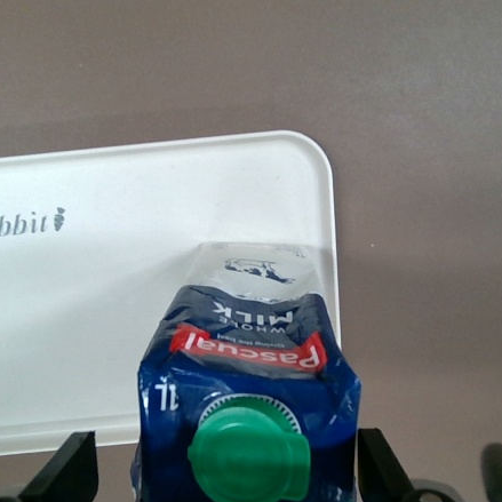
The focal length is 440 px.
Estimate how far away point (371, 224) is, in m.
0.32
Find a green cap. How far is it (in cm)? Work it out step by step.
Location: (247, 454)
Edges: (192, 468), (305, 439)
Size in the image = √((305 - 192)² + (468 - 439)²) = 117 px
Physical size ≈ 3.4 cm
Distance = focal length × physical size / size in the image = 440 × 3.4 / 117 = 12.8 cm
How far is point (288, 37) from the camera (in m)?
0.29
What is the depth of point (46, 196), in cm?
30.9
